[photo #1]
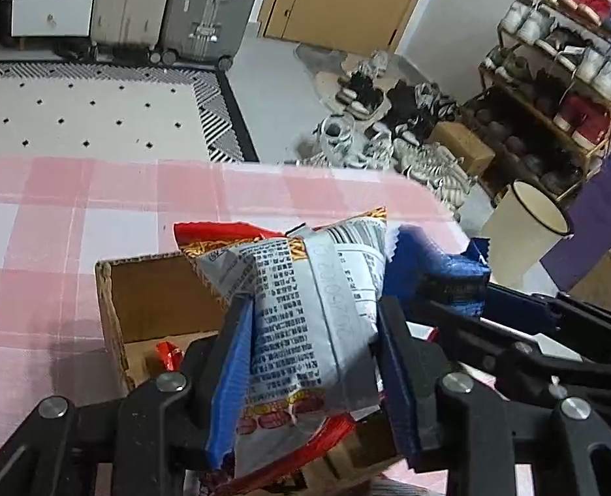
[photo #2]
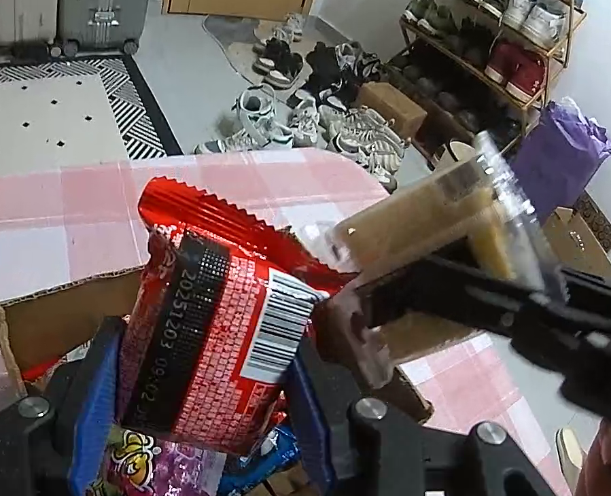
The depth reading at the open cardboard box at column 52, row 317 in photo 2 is 0.9 feet.
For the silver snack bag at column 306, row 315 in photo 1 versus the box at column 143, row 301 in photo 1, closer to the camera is the silver snack bag.
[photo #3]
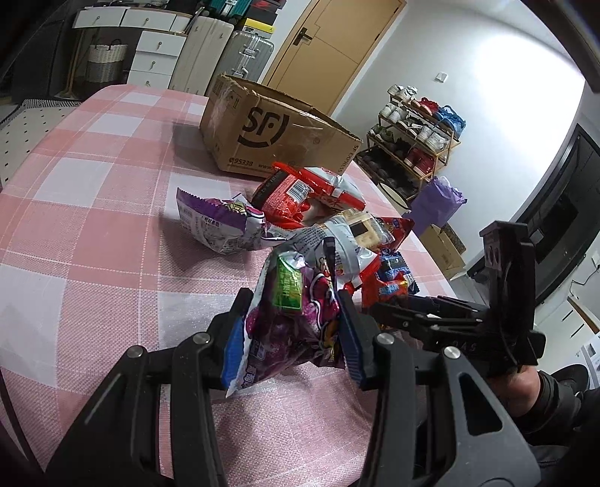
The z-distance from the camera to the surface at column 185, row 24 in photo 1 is 5.3 feet.
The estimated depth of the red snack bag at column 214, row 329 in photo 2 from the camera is 0.3 feet.
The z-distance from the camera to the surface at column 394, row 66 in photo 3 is 8.0 feet.
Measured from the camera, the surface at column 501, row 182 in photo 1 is 6.9 feet away.
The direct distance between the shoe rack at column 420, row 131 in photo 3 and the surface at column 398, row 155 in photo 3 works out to 1.2 feet.
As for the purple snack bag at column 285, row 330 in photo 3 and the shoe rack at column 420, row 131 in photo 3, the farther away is the shoe rack.
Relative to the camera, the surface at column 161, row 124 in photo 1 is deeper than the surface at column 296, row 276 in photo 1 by 4.8 feet.
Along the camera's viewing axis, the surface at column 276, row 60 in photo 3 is 7.6 feet out.
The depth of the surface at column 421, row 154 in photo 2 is 7.3 feet.
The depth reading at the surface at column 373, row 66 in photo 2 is 8.1 feet.
